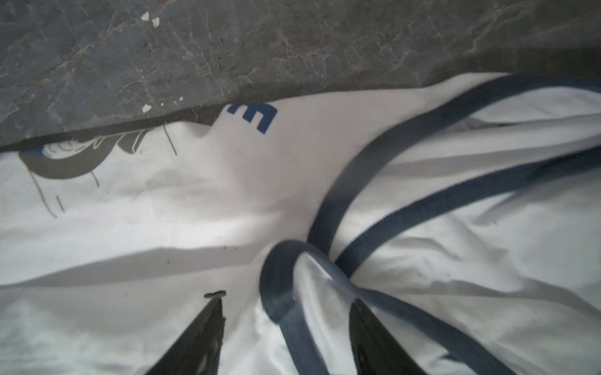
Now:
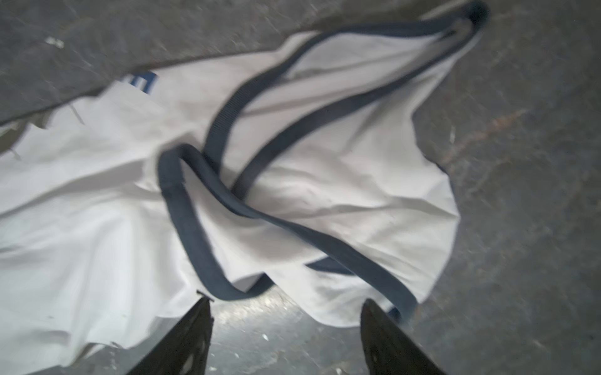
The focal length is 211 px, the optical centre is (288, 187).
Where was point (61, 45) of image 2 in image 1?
[156, 23]
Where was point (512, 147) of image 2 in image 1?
out of view
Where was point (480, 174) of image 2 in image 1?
out of view
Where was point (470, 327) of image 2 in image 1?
out of view
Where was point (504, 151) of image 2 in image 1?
out of view
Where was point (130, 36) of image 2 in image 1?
[246, 21]
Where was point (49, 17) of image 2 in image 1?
out of view
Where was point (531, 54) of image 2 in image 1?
out of view
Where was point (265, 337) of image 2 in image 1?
out of view
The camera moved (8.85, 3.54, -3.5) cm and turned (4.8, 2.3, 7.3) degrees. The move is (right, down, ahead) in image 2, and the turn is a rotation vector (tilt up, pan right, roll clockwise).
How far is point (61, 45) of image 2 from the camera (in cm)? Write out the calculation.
In image 1: (156, 23)
Lens distortion: small, but non-square pixels can throw off triangulation
Depth by eye ≈ 17.7 cm
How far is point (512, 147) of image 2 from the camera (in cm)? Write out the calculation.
In image 1: out of view, so can't triangulate
Depth by eye ≈ 19.2 cm
